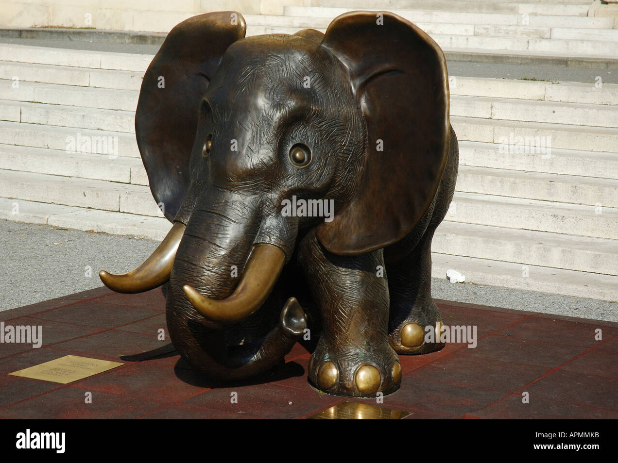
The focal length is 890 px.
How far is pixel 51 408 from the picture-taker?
386 cm

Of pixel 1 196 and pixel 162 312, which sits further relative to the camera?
pixel 1 196

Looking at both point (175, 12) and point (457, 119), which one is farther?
point (175, 12)

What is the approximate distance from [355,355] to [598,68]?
9013mm

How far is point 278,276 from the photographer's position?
147 inches

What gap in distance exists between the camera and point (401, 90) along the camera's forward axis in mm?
3958

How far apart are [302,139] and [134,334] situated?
1759mm

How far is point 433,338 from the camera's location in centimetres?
482

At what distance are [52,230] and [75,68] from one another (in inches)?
169

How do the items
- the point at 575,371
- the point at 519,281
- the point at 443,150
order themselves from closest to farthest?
the point at 443,150 → the point at 575,371 → the point at 519,281

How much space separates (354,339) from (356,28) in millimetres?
1411

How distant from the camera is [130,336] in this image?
4948 millimetres

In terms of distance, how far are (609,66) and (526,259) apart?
5841mm

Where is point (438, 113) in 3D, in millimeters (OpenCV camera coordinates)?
(561, -510, 3837)

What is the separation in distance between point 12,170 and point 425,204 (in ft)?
22.1

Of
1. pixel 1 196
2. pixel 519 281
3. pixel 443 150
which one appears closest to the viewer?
pixel 443 150

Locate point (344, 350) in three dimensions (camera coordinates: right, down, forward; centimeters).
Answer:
(16, 54, 407)

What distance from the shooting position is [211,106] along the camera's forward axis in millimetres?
3913

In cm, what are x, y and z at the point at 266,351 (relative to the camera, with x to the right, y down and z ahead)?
(-20, 56, 412)

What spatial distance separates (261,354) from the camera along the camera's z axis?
13.5ft

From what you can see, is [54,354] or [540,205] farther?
[540,205]

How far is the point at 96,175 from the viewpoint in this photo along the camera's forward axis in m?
9.02

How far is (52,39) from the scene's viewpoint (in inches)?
621
